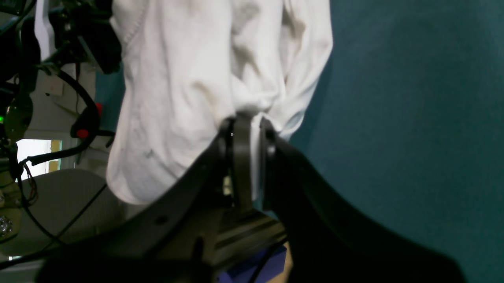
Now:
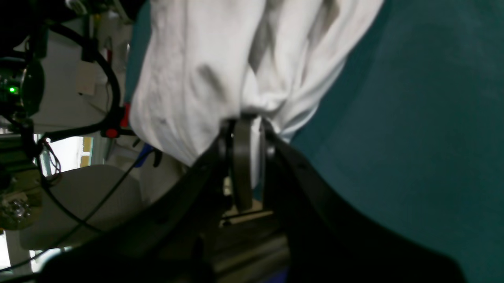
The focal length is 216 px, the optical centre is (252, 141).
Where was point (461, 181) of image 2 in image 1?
[372, 160]
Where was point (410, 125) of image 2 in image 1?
[337, 117]
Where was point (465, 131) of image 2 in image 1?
[374, 121]
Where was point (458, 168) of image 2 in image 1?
[370, 149]
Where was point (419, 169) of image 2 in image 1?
[344, 152]
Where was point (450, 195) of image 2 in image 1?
[365, 171]
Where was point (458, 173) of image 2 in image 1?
[370, 154]
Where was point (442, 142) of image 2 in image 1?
[359, 130]
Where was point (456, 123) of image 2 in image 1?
[368, 115]
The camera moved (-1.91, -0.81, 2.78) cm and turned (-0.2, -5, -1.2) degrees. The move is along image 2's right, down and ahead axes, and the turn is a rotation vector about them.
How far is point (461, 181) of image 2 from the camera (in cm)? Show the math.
In image 1: (372, 160)
Lens distortion: small
Corrected for the turn = (372, 160) rotated by (0.2, 5, 1.2) degrees = (397, 163)
Shift in x = 397 − 461 = -64 px
Pixels from centre = 397 − 252 = 145 px
Depth = (focal length × move right − pixels from centre × move ahead) ÷ shift = (216 × (-1.91) − 145 × 2.78) ÷ (-64) = (-412.56 − 403.1) ÷ (-64) = -815.66 ÷ (-64) = 12.7 cm
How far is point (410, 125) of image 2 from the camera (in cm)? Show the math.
In image 1: (337, 117)
Lens distortion: small
Corrected for the turn = (337, 117) rotated by (0.2, 5, 1.2) degrees = (360, 117)
Shift in x = 360 − 410 = -50 px
Pixels from centre = 360 − 252 = 108 px
Depth = (focal length × move right − pixels from centre × move ahead) ÷ shift = (216 × (-1.91) − 108 × 2.78) ÷ (-50) = (-412.56 − 300.24) ÷ (-50) = -712.8 ÷ (-50) = 14.3 cm
